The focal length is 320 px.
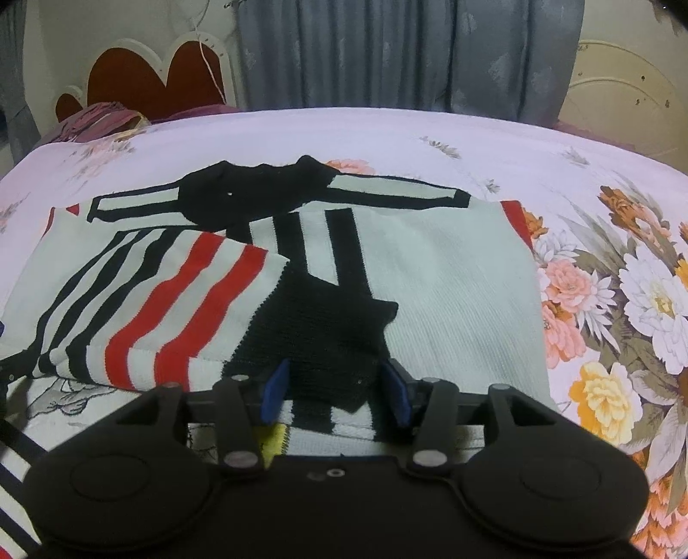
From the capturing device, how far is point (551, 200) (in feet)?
0.90

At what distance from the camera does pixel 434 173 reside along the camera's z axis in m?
0.30

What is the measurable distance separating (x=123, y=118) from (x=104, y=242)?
1.34m

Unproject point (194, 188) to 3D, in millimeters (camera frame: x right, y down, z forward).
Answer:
(-144, -103, 280)

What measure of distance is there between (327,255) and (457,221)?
102 mm

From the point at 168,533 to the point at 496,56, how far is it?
1.51m

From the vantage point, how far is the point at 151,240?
0.727 ft

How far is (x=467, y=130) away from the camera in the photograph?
382mm

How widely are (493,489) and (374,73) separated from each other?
4.841ft

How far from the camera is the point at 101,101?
117.0cm

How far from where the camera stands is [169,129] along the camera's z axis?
435mm

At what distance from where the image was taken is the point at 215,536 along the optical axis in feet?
0.12

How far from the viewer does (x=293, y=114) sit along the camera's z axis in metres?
0.43

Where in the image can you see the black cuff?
[318,339]

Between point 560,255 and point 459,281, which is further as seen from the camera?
point 560,255

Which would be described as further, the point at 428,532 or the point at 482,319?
the point at 482,319

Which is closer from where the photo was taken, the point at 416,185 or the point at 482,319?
the point at 482,319

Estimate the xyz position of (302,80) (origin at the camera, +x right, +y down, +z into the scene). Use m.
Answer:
(-0.167, -0.944, 1.184)
